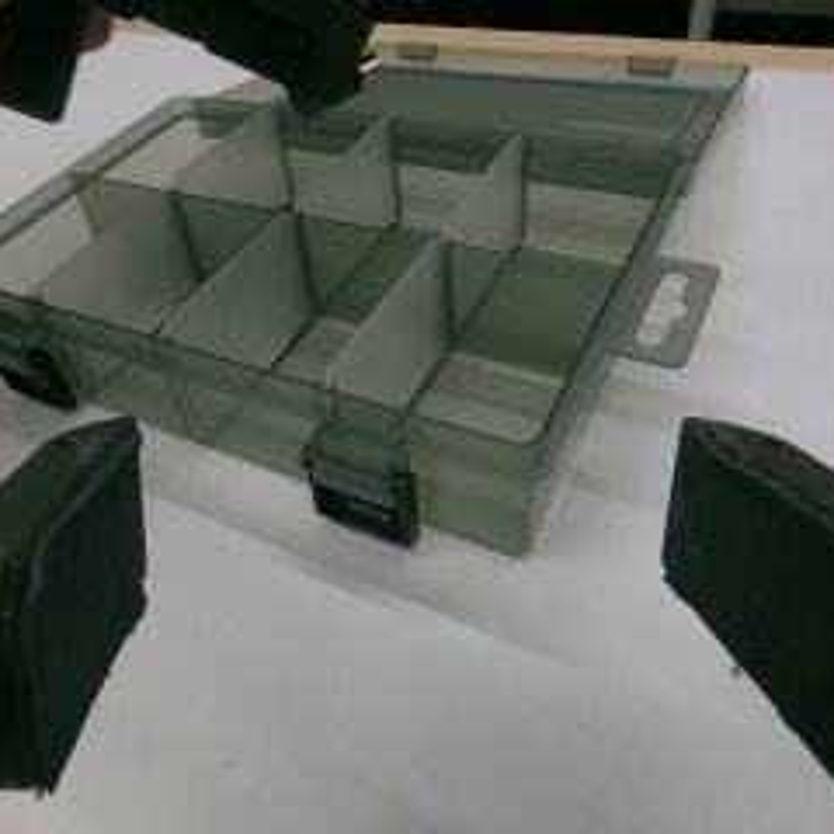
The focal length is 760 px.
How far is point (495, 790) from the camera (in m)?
0.144
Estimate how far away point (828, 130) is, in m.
0.296
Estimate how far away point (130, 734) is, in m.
0.161
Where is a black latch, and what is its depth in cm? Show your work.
Location: (363, 484)
Edges: (310, 473), (415, 495)
Size in the image = √((415 - 310)² + (495 - 473)²) = 107 px
Physical size ≈ 2.5 cm
Distance from the camera = focal length · physical size / size in the image = 760 · 2.5 / 107 = 17.8 cm
